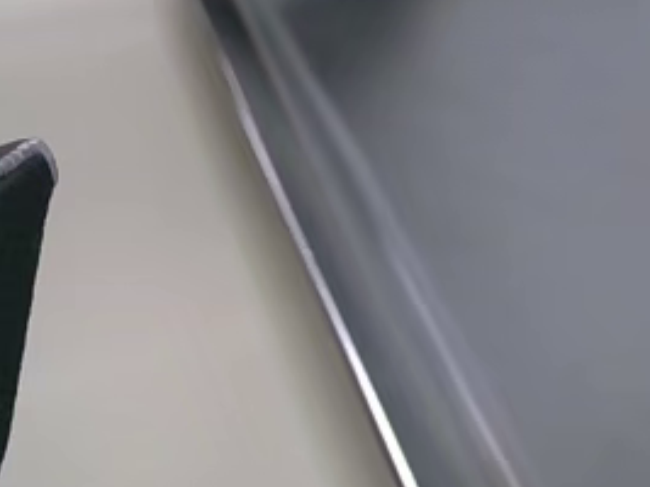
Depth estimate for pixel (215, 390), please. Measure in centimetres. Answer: The depth is 17.5 cm.
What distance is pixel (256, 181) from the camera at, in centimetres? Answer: Somewhere near 21.0 cm.
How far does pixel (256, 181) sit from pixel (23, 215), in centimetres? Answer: I get 12.0 cm.
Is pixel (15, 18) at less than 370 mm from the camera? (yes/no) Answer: Yes
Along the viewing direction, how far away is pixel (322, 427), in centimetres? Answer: 17.1 cm or so.
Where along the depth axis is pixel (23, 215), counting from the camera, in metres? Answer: I'd say 0.091 m.
